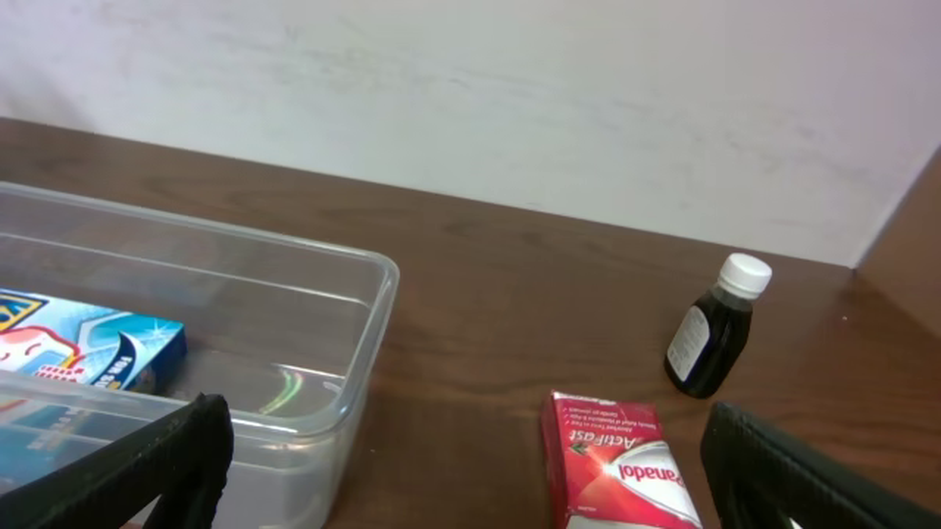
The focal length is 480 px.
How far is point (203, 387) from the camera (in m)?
0.29
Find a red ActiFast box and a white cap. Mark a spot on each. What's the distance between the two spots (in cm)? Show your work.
Red ActiFast box: pixel (615, 482), depth: about 24.7 cm
White cap: pixel (746, 272), depth: about 32.6 cm
Gap in the image plane: about 15.8 cm
Depth gap = 32.6 - 24.7 = 7.9 cm
Total distance = sqrt(gap in the image plane^2 + depth gap^2) = sqrt(15.8^2 + 7.9^2) = 17.7 cm
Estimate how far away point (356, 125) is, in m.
0.57
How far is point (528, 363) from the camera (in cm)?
36.7
